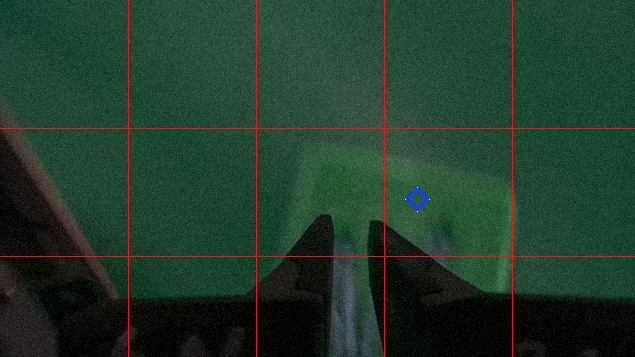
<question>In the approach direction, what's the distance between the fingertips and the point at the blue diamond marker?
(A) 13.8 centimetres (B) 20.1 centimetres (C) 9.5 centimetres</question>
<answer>C</answer>
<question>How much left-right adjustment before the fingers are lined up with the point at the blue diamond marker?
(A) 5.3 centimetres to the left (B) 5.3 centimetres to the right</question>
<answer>B</answer>
